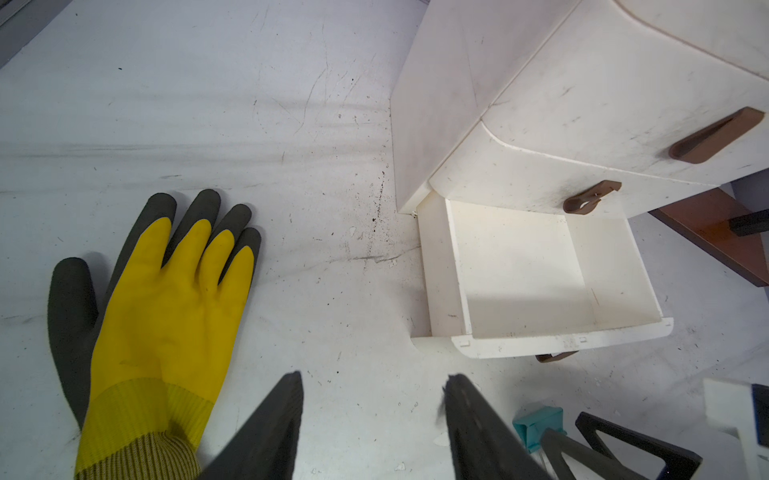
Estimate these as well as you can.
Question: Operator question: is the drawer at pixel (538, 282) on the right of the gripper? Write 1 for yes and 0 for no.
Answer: 1

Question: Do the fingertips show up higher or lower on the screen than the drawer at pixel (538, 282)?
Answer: lower

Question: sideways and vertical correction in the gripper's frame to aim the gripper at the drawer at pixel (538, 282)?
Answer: right by 0.202 metres and down by 0.116 metres

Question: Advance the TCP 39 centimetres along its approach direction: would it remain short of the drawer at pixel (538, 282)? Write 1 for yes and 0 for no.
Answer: 0

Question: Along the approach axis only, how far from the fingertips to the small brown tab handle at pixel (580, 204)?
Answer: ~0.164 metres

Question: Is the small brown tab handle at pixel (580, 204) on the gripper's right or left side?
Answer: right

